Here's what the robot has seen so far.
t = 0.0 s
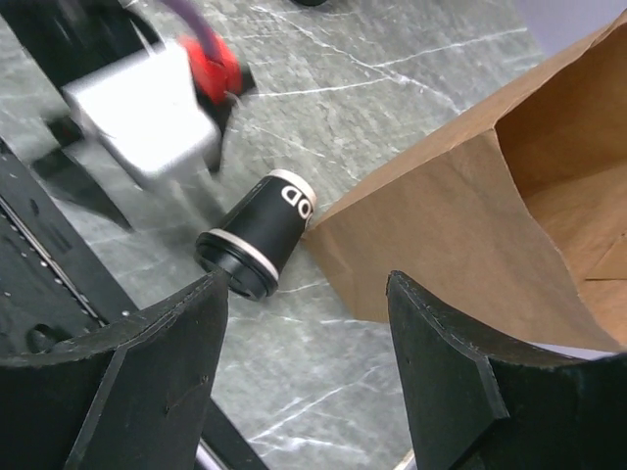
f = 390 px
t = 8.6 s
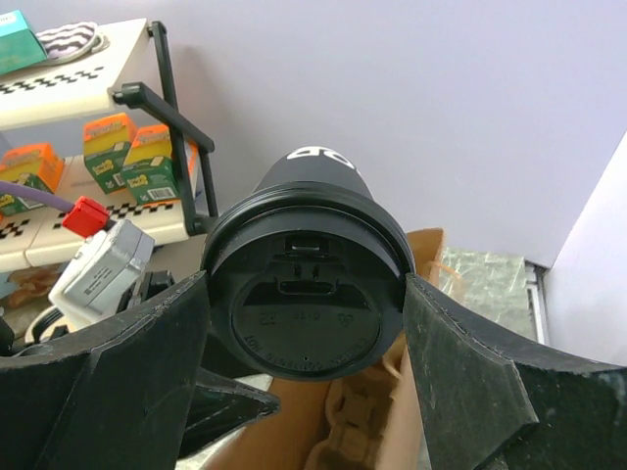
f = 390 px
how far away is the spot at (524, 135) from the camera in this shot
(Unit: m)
0.572 meters

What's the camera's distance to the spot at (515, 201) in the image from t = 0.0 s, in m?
0.163 meters

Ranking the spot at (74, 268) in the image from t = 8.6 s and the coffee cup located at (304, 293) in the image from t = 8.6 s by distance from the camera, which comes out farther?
The spot at (74, 268) in the image from t = 8.6 s

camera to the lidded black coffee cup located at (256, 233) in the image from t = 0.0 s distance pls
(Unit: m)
0.348 meters

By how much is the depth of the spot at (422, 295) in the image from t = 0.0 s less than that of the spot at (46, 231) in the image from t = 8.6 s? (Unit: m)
0.454 meters

